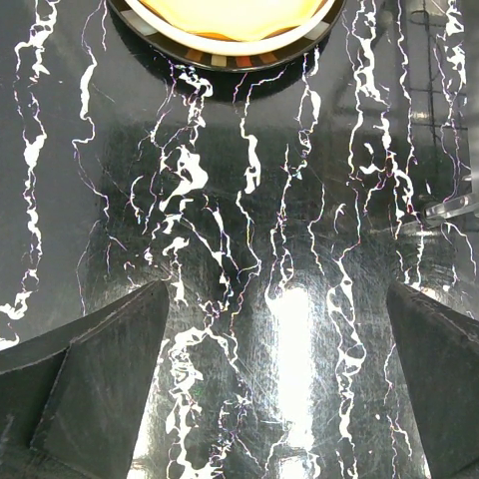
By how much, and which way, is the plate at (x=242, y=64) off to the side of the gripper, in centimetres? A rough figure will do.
left 4 centimetres
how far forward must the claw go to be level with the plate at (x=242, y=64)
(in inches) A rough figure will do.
roughly 9 inches
